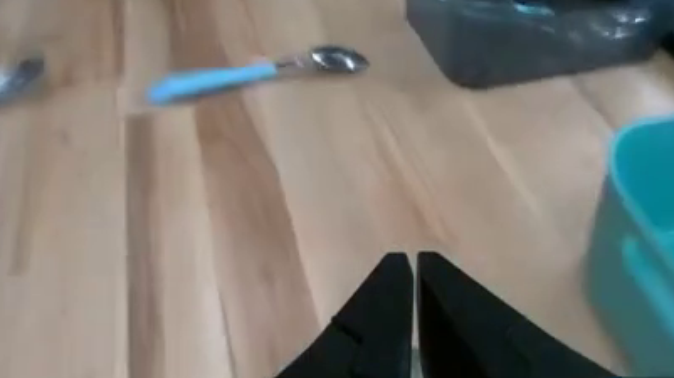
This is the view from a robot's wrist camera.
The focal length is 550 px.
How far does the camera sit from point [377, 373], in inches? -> Estimated at 2.4 inches.
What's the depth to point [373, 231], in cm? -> It's 30.2 centimeters away.
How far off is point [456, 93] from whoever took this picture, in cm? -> It's roughly 38.3 centimeters from the lens.
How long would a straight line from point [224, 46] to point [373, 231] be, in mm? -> That's roughly 206 millimeters.
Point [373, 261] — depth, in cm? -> The camera is 28.8 centimeters from point [373, 261].
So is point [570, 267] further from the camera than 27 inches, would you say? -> no
